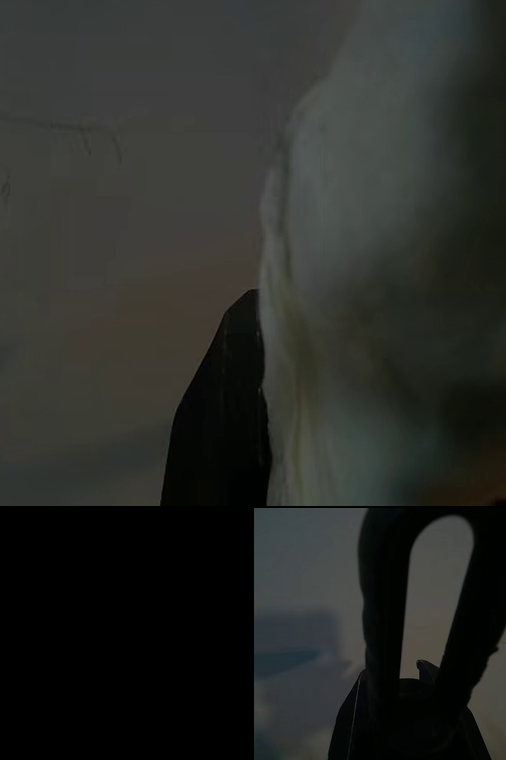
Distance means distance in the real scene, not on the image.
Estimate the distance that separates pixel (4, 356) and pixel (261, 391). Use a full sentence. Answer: The segment joining pixel (4, 356) and pixel (261, 391) has a length of 28.9 cm.
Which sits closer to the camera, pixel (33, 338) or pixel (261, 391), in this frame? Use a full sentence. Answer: Checking pixel (33, 338) against pixel (261, 391), the one with less depth is pixel (261, 391).
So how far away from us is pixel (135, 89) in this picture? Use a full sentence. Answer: Pixel (135, 89) sits 20.5 cm from the camera.
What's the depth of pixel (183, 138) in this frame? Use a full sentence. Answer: Pixel (183, 138) appears at a camera distance of 22.3 cm.
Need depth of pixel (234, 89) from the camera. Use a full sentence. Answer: Pixel (234, 89) lies at roughly 20.9 cm from the camera.
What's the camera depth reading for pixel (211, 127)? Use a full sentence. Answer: Relative to the camera, pixel (211, 127) sits at a depth of 22.1 cm.
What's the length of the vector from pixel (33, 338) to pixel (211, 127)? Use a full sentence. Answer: The distance separating pixel (33, 338) and pixel (211, 127) is roughly 17.6 cm.
